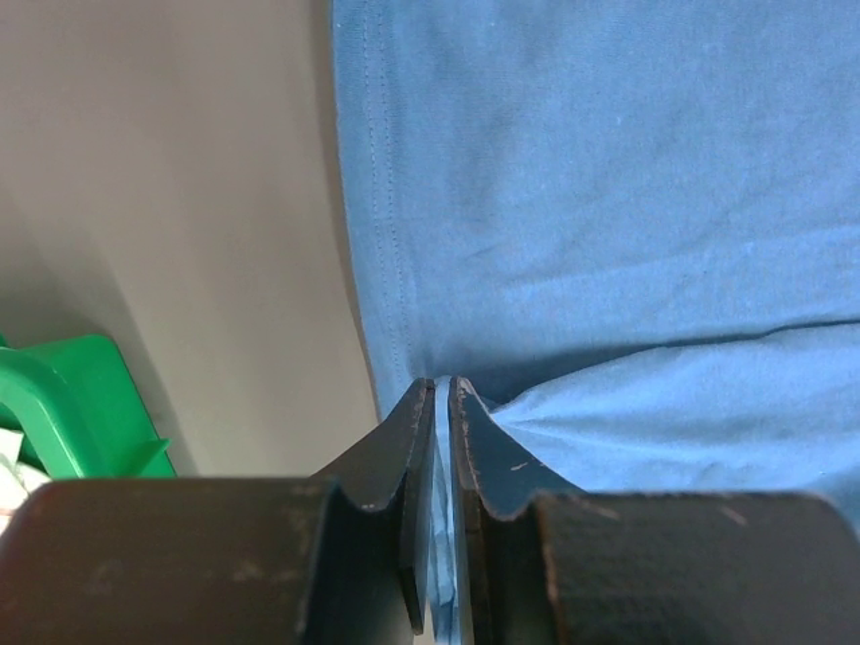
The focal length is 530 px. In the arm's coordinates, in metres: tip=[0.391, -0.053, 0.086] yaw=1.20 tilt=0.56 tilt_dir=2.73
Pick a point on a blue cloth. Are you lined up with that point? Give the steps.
Blue cloth: at (601, 194)
Spot straight below the gripper: (437, 321)
Offset right in the image ≈ 0.063 m
Offset up in the image ≈ 0.049 m
Image right, in the arm's axes = (cos(yaw), sin(yaw)) = (cos(1.20), sin(1.20)) = (0.362, 0.932)
Image up, in the arm's axes = (-sin(yaw), cos(yaw)) = (-0.932, 0.362)
Move = offset right × image right + offset up × image up = 0.063 × (0.362, 0.932) + 0.049 × (-0.932, 0.362) = (-0.023, 0.076) m
New position = tip + move = (0.391, -0.053) + (-0.023, 0.076) = (0.368, 0.023) m
Distance to move = √((-0.023)² + 0.076²) = 0.079 m
Lined up (within 0.02 m)? 0.079 ≥ 0.02, so no
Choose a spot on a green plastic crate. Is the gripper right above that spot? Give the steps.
Green plastic crate: at (70, 395)
Spot straight below the gripper: (437, 321)
Offset right in the image ≈ -0.116 m
Offset up in the image ≈ -0.008 m
Image right, in the arm's axes = (cos(yaw), sin(yaw)) = (cos(1.20), sin(1.20)) = (0.362, 0.932)
Image up, in the arm's axes = (-sin(yaw), cos(yaw)) = (-0.932, 0.362)
Move = offset right × image right + offset up × image up = -0.116 × (0.362, 0.932) + (-0.008) × (-0.932, 0.362) = (-0.035, -0.111) m
New position = tip + move = (0.391, -0.053) + (-0.035, -0.111) = (0.356, -0.164) m
Distance to move = √((-0.035)² + (-0.111)²) = 0.116 m
Lined up (within 0.02 m)? 0.116 ≥ 0.02, so no
